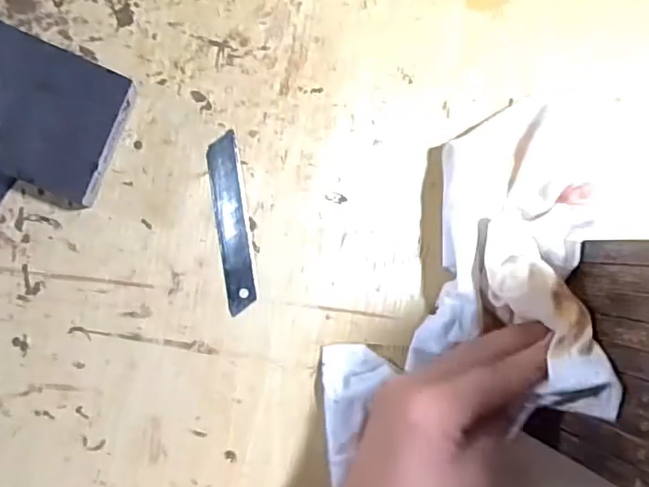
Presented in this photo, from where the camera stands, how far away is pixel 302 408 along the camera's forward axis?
0.328 meters

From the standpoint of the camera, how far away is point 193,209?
1.051 ft

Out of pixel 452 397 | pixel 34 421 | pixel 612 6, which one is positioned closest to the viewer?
pixel 452 397

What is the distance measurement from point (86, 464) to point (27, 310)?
0.091 meters

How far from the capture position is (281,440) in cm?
32.5

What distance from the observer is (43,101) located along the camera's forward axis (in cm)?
28.4

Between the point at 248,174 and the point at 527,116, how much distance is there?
17.0 centimetres

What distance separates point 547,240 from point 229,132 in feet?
0.606

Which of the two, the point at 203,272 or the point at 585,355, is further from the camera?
the point at 203,272

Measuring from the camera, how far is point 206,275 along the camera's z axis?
1.052 ft

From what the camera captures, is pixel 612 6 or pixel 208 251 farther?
pixel 612 6

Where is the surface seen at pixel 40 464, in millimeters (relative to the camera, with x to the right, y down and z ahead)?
(-157, 122, 306)

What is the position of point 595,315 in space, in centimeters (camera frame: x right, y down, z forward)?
(13.3, 3.6, 28.9)

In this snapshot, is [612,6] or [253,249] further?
[612,6]

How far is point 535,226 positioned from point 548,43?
12.7cm

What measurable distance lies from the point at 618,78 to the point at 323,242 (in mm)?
219

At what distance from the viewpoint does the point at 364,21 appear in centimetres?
34.0

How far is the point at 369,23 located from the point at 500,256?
0.155 metres

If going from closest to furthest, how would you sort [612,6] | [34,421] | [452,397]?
[452,397] → [34,421] → [612,6]

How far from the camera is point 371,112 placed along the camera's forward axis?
0.341 metres

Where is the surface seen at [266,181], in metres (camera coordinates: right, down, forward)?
(-0.034, -0.036, 0.328)

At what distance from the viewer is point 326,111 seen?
1.097 feet

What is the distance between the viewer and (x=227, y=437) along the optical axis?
32.0 cm
